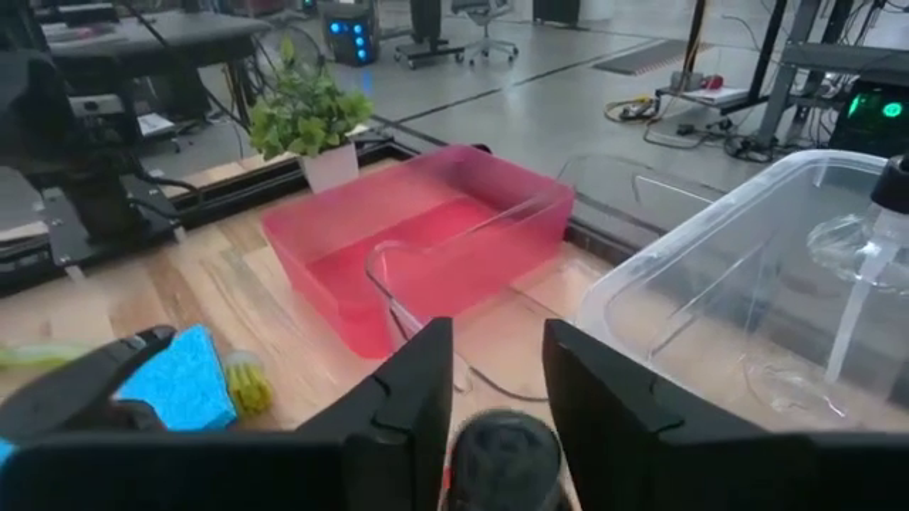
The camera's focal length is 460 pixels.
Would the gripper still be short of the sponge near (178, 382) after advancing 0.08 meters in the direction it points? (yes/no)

Yes

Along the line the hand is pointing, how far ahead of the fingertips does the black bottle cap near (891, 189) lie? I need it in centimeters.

Approximately 12.6 centimeters.

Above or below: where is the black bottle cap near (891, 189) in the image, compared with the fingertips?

In the image, the black bottle cap near (891, 189) is above the fingertips.

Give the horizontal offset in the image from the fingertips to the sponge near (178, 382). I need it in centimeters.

Something like 19.4 centimeters left.

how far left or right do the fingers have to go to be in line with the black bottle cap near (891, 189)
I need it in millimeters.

Best guess: 204 millimeters right.

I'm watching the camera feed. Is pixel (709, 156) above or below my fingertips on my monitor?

Pixel (709, 156) appears above the fingertips in the picture.

